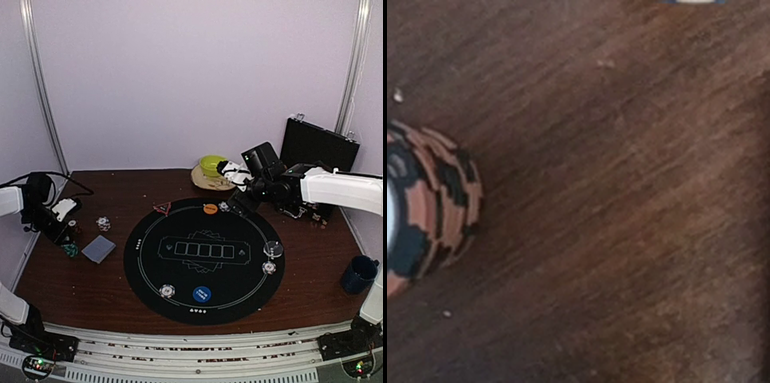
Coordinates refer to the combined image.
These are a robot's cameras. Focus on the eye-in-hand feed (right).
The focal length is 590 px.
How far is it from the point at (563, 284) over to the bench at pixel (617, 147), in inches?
1.5 in
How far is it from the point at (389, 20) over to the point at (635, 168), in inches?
3.3 in
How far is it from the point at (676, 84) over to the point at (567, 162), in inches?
1.4 in
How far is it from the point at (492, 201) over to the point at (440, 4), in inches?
2.3 in
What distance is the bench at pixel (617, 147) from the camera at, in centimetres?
15.0 cm
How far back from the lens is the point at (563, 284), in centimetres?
15.1 cm
